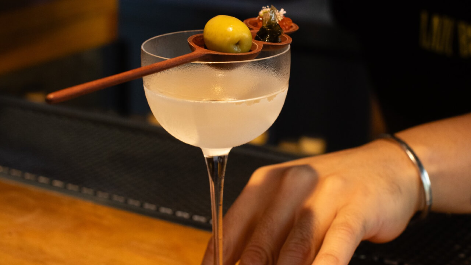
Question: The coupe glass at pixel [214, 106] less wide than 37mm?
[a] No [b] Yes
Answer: a

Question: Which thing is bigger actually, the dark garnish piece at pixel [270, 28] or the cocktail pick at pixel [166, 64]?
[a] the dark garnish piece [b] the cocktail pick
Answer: b

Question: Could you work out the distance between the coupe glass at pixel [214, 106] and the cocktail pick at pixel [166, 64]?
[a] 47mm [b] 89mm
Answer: a

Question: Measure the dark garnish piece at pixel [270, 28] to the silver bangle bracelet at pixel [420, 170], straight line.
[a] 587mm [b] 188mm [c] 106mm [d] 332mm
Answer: b

